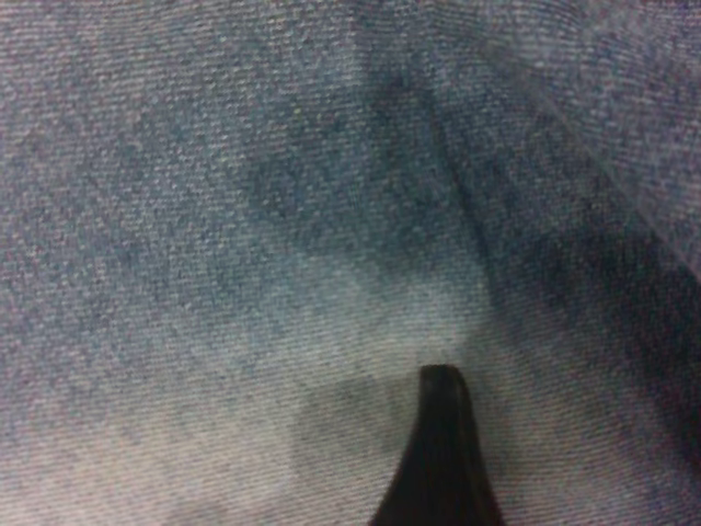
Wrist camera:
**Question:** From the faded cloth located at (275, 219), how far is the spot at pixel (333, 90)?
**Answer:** 25 mm

